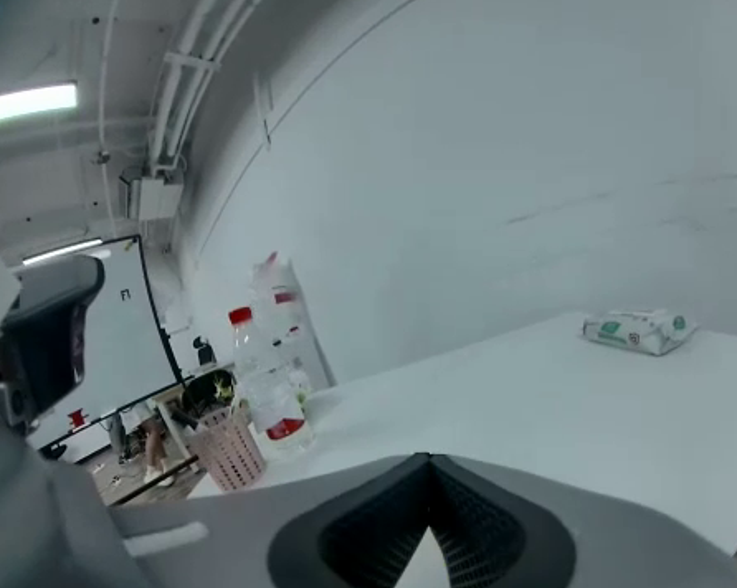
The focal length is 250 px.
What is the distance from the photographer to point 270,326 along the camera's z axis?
4.635 feet

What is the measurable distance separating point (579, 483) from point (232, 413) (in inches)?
15.94

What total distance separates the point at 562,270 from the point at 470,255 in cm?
30.0

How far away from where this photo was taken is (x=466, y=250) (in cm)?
79.0

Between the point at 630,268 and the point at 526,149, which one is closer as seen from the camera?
the point at 630,268

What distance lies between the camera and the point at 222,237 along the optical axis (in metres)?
2.329

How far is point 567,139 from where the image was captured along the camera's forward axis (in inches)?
20.20

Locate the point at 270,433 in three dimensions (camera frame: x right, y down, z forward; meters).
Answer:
(-0.148, 0.190, 0.321)

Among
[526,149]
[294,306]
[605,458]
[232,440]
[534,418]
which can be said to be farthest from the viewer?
[294,306]

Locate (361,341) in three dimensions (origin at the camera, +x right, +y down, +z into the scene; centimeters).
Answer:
(-4.1, 23.4, 124.8)

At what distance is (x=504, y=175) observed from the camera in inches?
26.02

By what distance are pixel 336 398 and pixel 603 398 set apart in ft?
1.588

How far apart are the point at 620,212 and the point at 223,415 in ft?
3.196

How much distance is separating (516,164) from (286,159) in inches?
48.54

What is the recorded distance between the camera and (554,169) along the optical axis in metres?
0.557

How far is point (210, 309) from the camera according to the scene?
10.523 ft

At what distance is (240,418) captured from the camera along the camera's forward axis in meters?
0.310

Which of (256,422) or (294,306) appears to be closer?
(256,422)

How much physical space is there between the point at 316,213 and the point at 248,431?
114.4cm

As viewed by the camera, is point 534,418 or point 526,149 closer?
point 534,418

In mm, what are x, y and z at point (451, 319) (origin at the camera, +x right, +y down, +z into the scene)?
(303, 90, 873)

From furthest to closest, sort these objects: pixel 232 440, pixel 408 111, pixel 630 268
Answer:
pixel 408 111, pixel 630 268, pixel 232 440

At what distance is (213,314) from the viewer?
3141 millimetres
